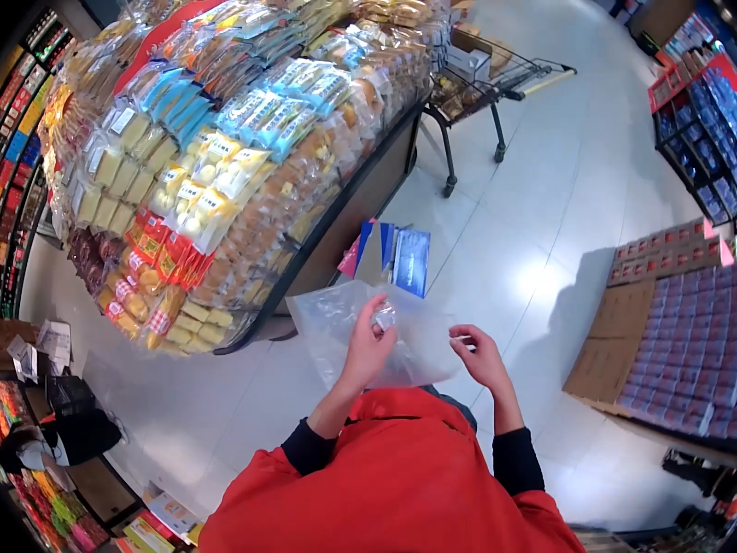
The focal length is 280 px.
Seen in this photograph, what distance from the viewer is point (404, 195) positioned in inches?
65.04

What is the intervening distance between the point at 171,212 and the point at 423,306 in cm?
138.6

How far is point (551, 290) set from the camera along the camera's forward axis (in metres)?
1.556

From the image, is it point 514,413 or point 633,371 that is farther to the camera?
point 633,371

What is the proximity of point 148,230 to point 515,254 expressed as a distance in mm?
1838

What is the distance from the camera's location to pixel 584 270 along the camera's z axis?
1.547 metres

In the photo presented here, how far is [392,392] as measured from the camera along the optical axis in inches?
23.42

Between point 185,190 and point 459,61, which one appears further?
point 459,61

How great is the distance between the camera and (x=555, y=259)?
1585 millimetres

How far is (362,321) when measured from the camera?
453 mm

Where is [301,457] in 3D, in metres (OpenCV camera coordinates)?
(-0.124, 0.325, 0.426)

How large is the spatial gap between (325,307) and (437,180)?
1.271m

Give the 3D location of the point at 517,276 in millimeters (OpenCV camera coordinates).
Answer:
(936, -2, 1615)

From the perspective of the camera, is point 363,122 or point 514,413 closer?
point 514,413

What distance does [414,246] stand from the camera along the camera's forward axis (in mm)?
1184

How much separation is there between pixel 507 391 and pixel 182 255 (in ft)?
2.271

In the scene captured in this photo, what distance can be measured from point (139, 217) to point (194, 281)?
0.247 metres

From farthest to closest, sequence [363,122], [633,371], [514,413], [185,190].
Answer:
[633,371], [363,122], [185,190], [514,413]

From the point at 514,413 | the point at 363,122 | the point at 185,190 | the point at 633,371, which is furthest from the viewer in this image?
the point at 633,371

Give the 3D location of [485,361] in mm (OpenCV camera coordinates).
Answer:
(213, 157, 472)

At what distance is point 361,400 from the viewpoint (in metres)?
0.600

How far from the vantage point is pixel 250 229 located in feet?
1.971

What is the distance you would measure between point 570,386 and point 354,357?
1657mm
